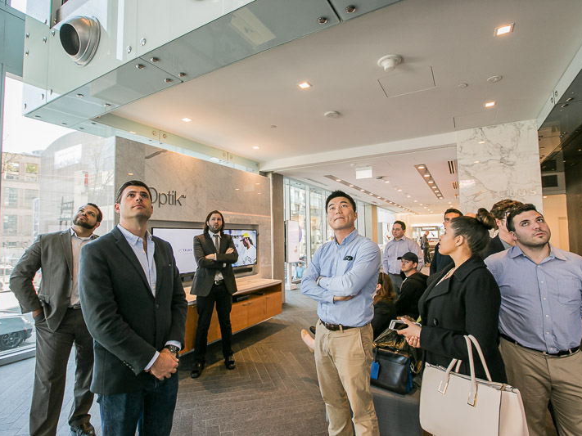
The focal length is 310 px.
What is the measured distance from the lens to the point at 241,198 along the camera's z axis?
5.99 meters

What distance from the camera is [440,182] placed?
955cm

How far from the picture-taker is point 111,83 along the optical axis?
295cm

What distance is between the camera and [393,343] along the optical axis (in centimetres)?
232

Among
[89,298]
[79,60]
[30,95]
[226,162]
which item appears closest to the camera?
[89,298]

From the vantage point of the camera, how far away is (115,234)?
1636 millimetres

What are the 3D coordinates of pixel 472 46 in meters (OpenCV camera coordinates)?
(1.60, -1.52, 2.79)

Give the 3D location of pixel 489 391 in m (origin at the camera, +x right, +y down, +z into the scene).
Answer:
(0.81, 0.71, 1.29)

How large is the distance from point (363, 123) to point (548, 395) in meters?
3.77

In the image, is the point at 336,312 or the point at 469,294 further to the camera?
the point at 336,312

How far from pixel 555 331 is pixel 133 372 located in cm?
221

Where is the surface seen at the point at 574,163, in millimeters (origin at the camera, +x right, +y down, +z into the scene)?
(3839, -745, 4321)

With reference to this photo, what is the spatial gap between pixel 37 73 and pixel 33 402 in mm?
3252

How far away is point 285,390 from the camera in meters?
3.22

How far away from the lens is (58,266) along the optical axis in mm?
2496

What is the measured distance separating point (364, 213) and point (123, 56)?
45.4 ft

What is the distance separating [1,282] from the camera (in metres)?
3.77

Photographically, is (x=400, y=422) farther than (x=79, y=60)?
No

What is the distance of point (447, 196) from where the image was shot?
13.1 meters

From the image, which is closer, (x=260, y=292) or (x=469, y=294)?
(x=469, y=294)

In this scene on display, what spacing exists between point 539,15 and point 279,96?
241 centimetres

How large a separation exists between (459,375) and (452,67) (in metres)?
2.93

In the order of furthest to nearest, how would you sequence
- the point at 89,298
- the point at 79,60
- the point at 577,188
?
1. the point at 577,188
2. the point at 79,60
3. the point at 89,298
